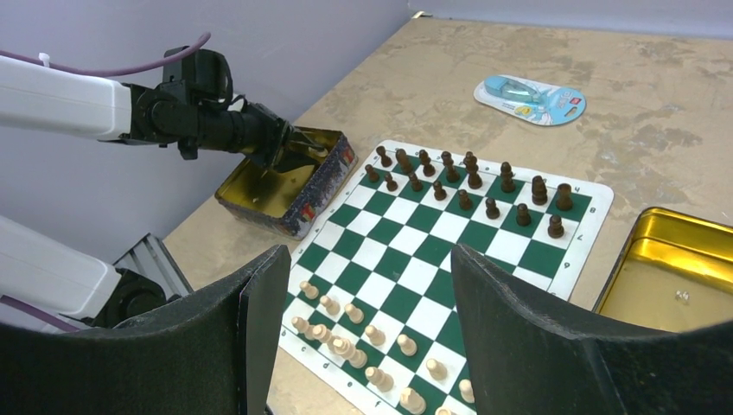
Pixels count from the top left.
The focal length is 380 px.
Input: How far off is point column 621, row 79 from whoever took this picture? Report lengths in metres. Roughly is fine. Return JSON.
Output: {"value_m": 0.50}
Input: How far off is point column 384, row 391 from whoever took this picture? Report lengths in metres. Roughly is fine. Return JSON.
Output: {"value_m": 0.37}
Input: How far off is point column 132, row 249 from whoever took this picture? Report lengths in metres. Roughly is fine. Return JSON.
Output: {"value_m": 0.68}
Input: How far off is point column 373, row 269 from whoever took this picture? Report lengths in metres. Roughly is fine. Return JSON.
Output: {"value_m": 0.46}
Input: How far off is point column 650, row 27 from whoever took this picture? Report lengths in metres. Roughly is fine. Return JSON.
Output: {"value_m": 0.54}
